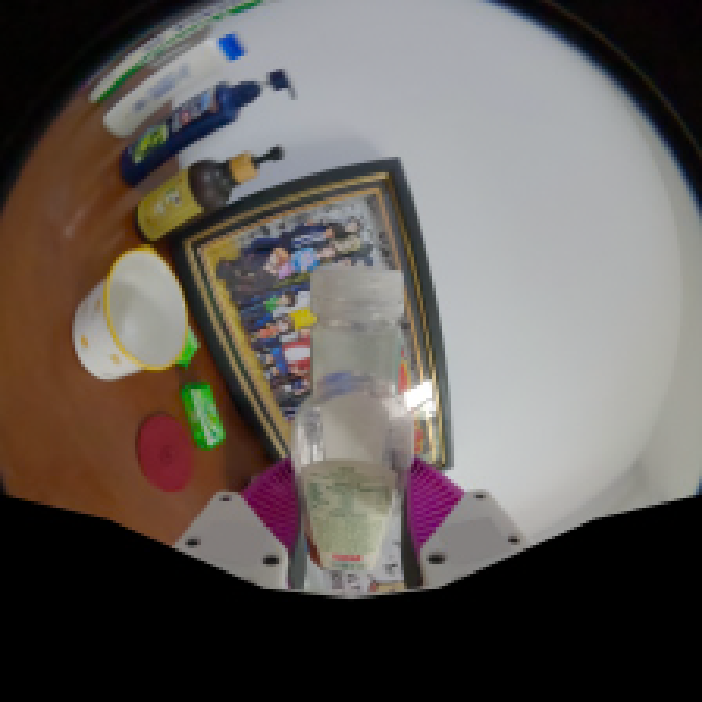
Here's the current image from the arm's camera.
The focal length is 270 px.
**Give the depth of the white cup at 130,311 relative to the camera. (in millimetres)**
191 millimetres

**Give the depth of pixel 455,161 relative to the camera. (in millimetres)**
342 millimetres

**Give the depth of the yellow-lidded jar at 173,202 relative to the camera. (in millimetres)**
217 millimetres

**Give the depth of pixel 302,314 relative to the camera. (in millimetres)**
381 millimetres

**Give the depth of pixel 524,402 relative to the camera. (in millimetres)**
540 millimetres

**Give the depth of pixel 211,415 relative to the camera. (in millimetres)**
310 millimetres

